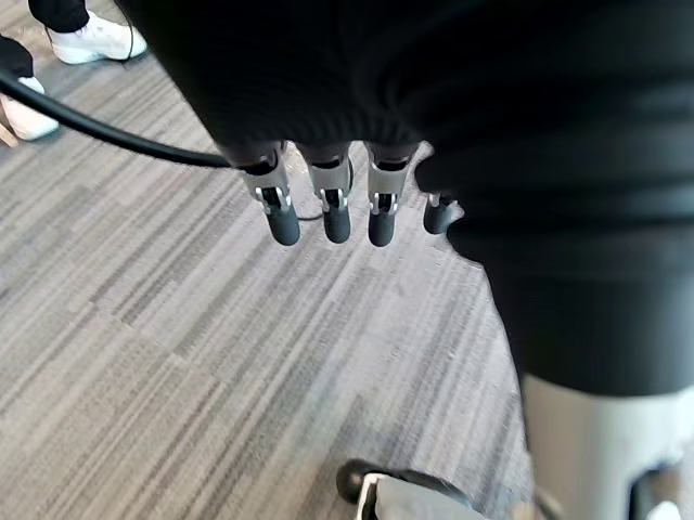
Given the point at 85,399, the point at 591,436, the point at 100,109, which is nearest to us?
the point at 591,436

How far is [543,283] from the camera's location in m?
0.08

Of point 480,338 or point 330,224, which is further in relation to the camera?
point 480,338

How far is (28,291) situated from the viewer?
2.042 feet

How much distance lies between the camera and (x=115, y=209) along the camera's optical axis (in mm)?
722

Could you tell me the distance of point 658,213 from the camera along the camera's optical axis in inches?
2.43

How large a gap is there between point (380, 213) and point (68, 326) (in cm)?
70.3

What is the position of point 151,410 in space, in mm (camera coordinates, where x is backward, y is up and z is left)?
(-553, -235, 344)

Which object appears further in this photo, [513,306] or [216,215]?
[216,215]

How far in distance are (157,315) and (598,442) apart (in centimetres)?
68.6

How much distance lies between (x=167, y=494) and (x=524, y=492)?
55.3cm

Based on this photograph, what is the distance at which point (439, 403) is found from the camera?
56.9cm

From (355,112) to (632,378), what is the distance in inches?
3.45

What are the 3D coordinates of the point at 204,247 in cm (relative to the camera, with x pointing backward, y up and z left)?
(-67.5, 4.6, 31.2)

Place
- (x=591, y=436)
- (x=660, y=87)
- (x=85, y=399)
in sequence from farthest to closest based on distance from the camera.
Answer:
(x=85, y=399), (x=591, y=436), (x=660, y=87)

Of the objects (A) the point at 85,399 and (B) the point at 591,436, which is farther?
(A) the point at 85,399

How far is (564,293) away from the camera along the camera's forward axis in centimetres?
7.4

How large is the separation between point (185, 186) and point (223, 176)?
0.09 meters

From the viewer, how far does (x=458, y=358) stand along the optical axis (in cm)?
60.1

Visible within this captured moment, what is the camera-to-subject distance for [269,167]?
12.0cm

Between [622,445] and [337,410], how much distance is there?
52.4cm

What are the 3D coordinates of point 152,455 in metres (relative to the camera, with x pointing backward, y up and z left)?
(-0.529, -0.298, 0.328)

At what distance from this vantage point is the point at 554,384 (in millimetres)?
85
